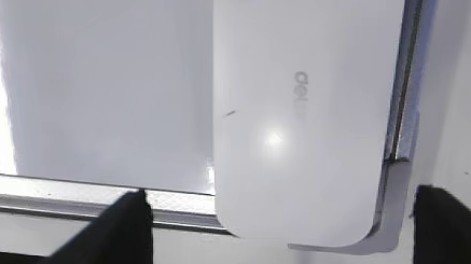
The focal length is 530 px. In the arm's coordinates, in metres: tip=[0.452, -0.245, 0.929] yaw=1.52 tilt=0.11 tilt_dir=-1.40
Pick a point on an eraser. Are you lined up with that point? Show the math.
Eraser: pixel (307, 56)
Going straight down, the gripper lands at: (298, 97)
Gap right in the image ≈ 0.002 m
Gap up in the image ≈ 0.014 m
Image right, in the arm's axes = (cos(yaw), sin(yaw)) = (cos(1.52), sin(1.52)) = (0.051, 0.999)
Image up, in the arm's axes = (-sin(yaw), cos(yaw)) = (-0.999, 0.051)
Move = gap right * image right + gap up * image up = 0.002 * (0.051, 0.999) + 0.014 * (-0.999, 0.051) = (-0.014, 0.003) m
Goal = tip + move = (0.452, -0.245) + (-0.014, 0.003) = (0.438, -0.242) m
Length of the move = sqrt((-0.014)^2 + 0.003^2) = 0.014 m
Lined up (within 0.02 m)? 0.014 < 0.02, so yes
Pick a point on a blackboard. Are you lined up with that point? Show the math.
Blackboard: pixel (78, 24)
Going straight down, the gripper lands at: (298, 97)
Gap right in the image ≈ -0.093 m
Gap up in the image ≈ 0.012 m
Image right, in the arm's axes = (cos(yaw), sin(yaw)) = (cos(1.52), sin(1.52)) = (0.051, 0.999)
Image up, in the arm's axes = (-sin(yaw), cos(yaw)) = (-0.999, 0.051)
Move = gap right * image right + gap up * image up = -0.093 * (0.051, 0.999) + 0.012 * (-0.999, 0.051) = (-0.017, -0.092) m
Goal = tip + move = (0.452, -0.245) + (-0.017, -0.092) = (0.435, -0.337) m
Length of the move = sqrt((-0.017)^2 + (-0.092)^2) = 0.094 m
Lined up (within 0.02 m)? 0.094 >= 0.02, so no
